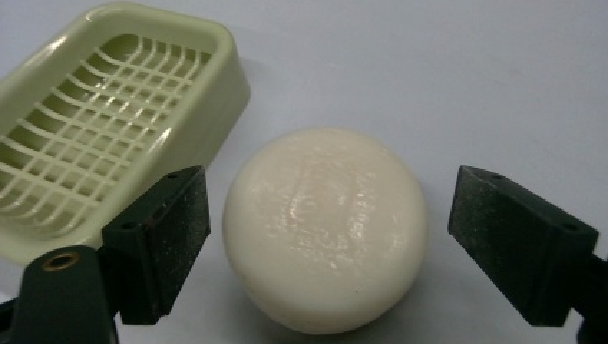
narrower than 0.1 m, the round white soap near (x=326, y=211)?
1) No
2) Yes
2) Yes
